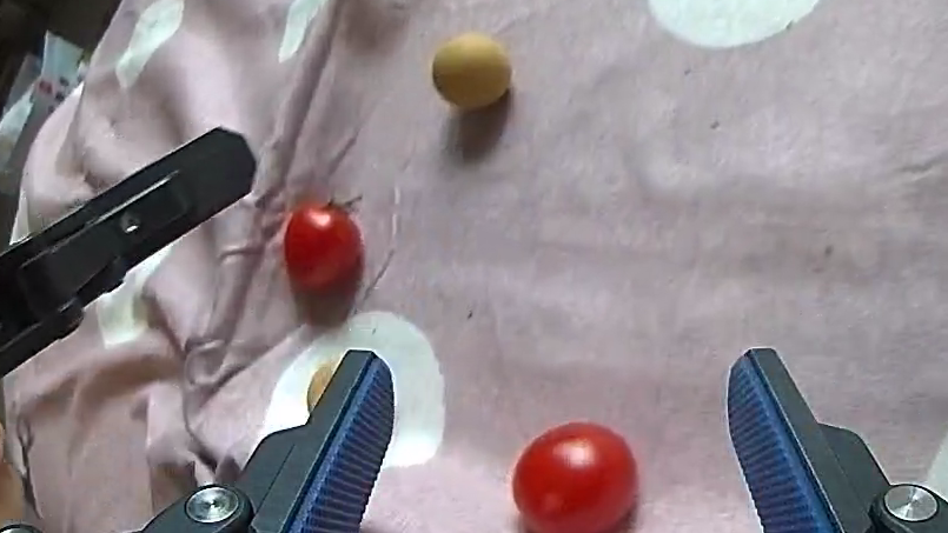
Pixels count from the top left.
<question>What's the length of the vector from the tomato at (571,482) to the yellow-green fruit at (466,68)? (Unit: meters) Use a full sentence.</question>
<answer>Between the tomato at (571,482) and the yellow-green fruit at (466,68), the distance is 0.14 m.</answer>
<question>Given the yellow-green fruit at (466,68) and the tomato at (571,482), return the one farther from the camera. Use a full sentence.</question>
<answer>Comparing the tomato at (571,482) and the yellow-green fruit at (466,68), the more distant object is the yellow-green fruit.</answer>
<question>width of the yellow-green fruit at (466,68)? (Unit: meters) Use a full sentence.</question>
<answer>Measured across, the yellow-green fruit at (466,68) comes to 0.03 m.</answer>
